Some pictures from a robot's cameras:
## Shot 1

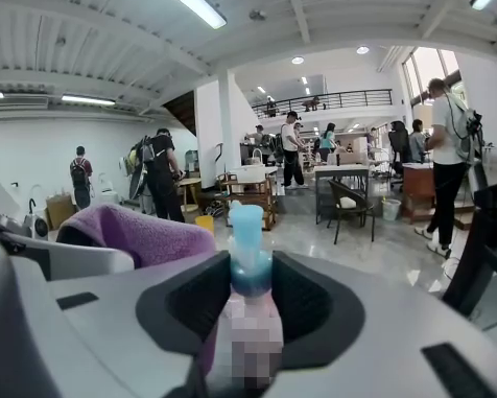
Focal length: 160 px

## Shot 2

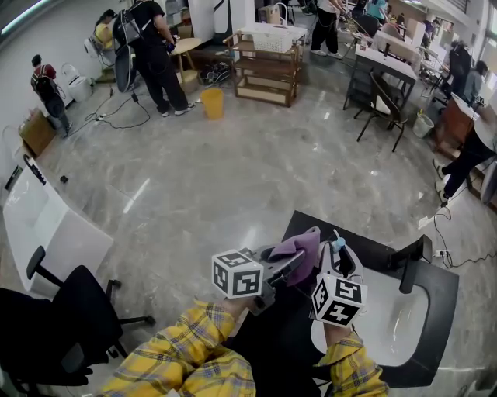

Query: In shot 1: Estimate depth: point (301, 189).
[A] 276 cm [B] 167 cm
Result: A
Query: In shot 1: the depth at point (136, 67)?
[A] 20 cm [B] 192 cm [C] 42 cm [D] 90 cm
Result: B
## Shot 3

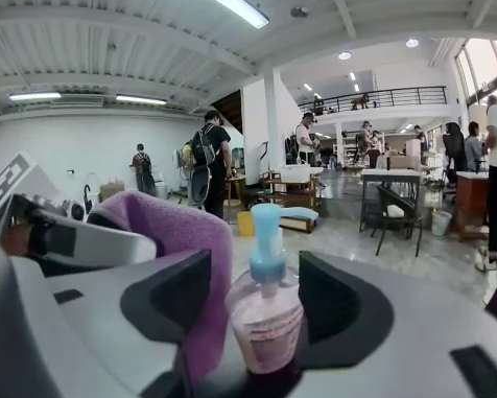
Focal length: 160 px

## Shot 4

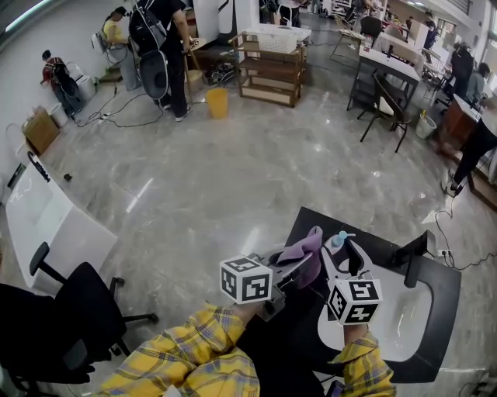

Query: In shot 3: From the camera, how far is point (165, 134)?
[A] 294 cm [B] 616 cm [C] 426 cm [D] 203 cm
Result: C
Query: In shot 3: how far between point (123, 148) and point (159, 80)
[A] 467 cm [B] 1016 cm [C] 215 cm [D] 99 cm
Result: C
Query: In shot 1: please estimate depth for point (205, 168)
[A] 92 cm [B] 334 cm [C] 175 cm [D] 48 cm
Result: B
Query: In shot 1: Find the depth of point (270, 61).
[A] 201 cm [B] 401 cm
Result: A
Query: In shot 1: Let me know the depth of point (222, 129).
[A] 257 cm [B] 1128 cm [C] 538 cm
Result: A
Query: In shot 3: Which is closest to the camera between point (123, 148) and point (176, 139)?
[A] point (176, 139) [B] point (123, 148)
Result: B
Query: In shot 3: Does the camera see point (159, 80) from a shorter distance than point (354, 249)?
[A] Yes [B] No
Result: B
